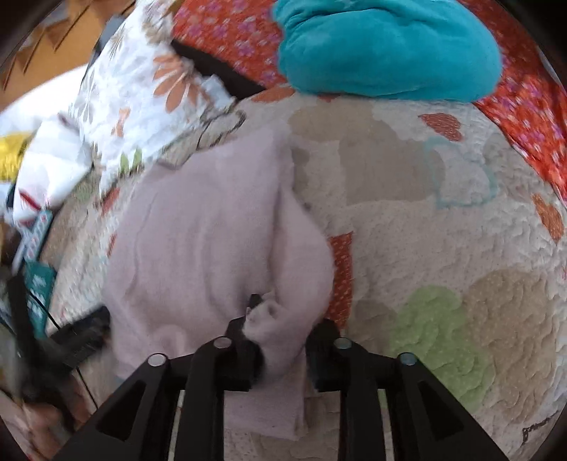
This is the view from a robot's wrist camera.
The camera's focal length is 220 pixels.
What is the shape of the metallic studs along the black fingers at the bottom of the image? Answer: The metallic studs are round.
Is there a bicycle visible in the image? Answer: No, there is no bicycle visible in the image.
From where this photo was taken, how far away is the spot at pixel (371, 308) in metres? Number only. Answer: 0.129
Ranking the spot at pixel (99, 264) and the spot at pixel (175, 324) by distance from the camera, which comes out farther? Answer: spot at pixel (99, 264)
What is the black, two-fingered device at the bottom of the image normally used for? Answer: Gripping and picking up objects
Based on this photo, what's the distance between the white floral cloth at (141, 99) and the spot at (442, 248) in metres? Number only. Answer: 0.531
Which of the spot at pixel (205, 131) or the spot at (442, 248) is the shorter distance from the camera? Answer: spot at (442, 248)
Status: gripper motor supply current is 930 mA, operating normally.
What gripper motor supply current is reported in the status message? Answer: 930 mA
